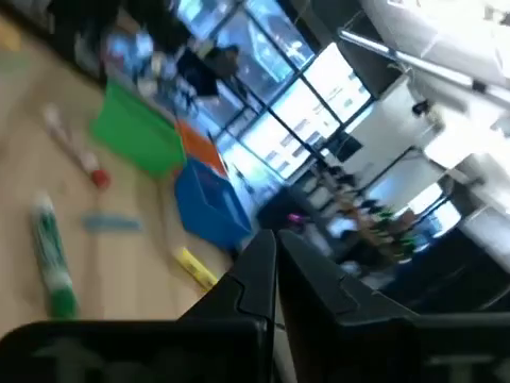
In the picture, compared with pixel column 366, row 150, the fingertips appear lower.
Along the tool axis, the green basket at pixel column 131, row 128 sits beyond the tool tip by 407 millimeters.
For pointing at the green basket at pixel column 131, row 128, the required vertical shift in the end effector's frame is down.
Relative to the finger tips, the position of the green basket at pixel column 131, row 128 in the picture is higher.
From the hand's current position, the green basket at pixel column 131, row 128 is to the left.
